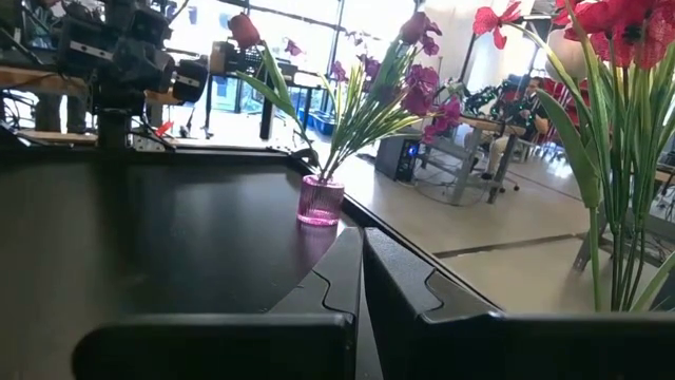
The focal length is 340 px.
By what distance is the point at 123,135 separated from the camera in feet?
2.109

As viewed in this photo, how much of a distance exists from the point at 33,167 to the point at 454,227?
270.9cm

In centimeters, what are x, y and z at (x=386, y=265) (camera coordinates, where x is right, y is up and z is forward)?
(1.2, -1.8, 7.8)

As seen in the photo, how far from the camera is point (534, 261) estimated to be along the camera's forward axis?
2465mm

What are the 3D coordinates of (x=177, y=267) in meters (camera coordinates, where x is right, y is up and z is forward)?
(-0.174, -0.089, 0.375)

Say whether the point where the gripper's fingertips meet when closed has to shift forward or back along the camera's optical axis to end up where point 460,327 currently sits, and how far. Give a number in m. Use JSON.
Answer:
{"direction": "back", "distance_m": 0.064}

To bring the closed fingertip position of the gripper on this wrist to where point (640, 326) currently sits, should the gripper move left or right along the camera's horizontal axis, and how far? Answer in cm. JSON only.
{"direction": "right", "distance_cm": 2.1}

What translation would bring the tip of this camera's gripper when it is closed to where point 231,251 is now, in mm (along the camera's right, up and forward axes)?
(-139, -62, 315)

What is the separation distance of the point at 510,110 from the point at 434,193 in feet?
3.534

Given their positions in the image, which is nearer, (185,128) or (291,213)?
(291,213)

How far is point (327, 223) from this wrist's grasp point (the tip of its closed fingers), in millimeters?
439

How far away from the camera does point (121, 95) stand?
0.606 metres

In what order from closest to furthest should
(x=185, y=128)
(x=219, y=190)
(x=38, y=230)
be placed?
1. (x=38, y=230)
2. (x=219, y=190)
3. (x=185, y=128)

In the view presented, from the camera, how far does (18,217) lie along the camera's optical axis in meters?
0.407

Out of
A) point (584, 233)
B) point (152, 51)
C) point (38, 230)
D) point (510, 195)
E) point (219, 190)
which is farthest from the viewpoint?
point (510, 195)

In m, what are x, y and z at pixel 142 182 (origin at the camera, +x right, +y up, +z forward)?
(-0.323, 0.007, 0.571)

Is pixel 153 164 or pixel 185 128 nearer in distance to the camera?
pixel 153 164

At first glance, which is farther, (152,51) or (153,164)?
(153,164)

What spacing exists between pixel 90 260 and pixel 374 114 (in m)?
0.389

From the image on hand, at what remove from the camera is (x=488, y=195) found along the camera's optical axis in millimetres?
3606

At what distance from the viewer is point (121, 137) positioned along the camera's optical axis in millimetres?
641

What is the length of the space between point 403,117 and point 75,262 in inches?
17.13

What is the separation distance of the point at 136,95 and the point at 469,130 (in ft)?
10.384

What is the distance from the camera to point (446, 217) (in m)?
2.973

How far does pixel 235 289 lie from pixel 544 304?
2155 millimetres

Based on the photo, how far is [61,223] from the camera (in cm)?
41.3

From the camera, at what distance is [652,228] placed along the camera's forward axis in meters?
1.996
